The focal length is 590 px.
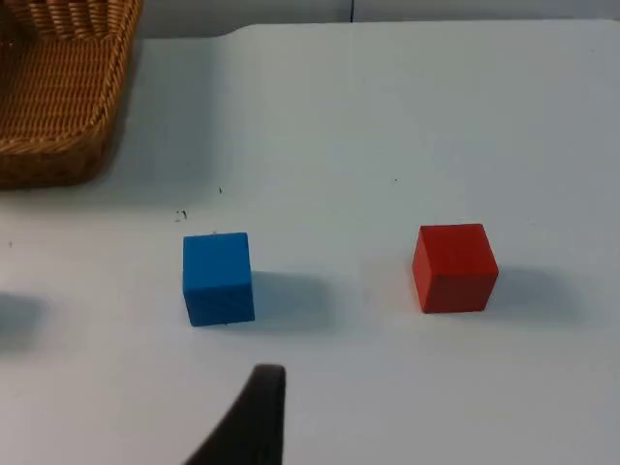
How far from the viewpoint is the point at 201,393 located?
42.4cm

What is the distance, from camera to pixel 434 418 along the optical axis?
0.41m

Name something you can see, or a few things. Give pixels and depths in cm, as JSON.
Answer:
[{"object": "basket", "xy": [59, 107], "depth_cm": 62.8}, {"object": "red cube", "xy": [454, 267], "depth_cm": 43.4}, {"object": "blue cube", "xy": [217, 277], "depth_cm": 42.8}]

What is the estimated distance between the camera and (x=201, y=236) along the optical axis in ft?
1.49

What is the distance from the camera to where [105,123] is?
52.6 centimetres

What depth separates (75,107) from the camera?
2.060 feet

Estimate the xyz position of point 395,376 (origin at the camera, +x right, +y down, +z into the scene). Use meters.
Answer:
(0.064, 0.093, 0.434)

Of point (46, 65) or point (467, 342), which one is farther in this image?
point (46, 65)

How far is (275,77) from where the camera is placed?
0.68 meters

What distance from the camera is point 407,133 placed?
0.62 m

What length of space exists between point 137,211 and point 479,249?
302 millimetres

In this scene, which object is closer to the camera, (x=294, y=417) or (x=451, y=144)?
(x=294, y=417)

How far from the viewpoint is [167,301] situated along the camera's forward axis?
0.48 meters

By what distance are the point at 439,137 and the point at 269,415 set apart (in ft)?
1.83

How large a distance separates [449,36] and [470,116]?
163mm

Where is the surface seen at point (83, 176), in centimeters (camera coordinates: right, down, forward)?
(-21.2, -6.9, 56.0)

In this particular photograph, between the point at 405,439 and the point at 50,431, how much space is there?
9.48 inches
